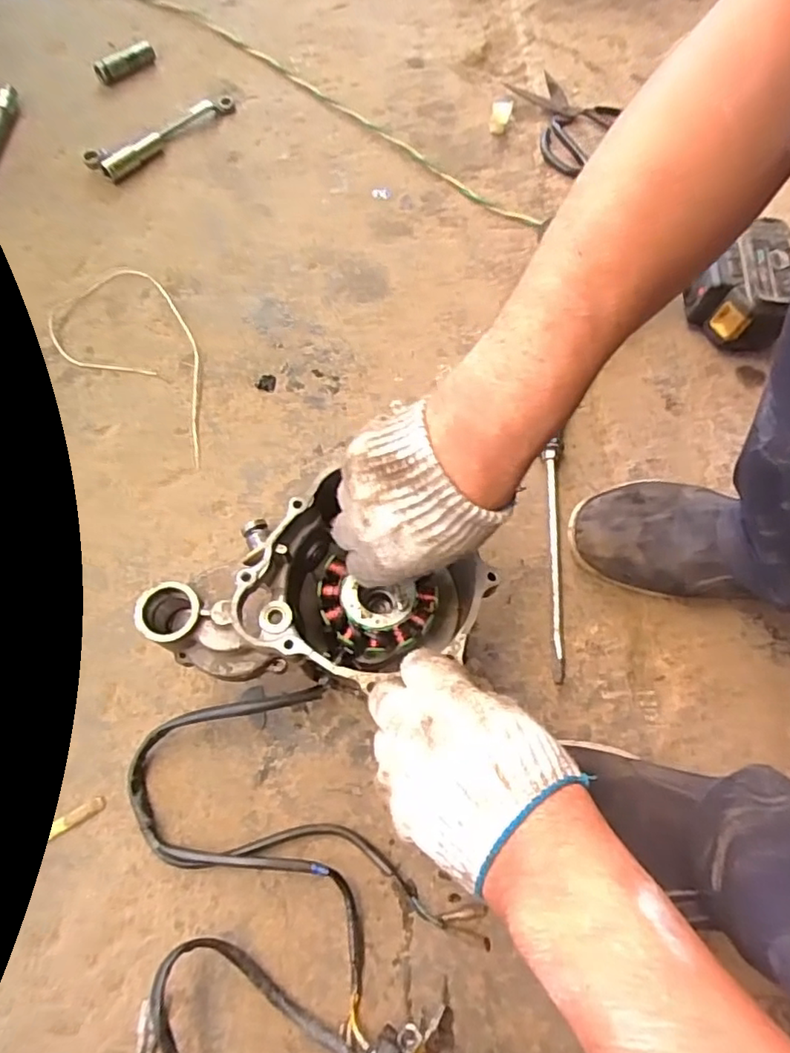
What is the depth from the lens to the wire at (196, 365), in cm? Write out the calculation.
Edge pixels: (47, 319), (200, 443)
True size parallel to the image plane ≈ 19.0 cm
Apparent size = sqrt((200 - 47)^2 + (443 - 319)^2) = 197 px
Focal length ≈ 590 px
Distance from the camera = focal length * true size / apparent size = 590 * 19.0 / 197 = 56.9 cm
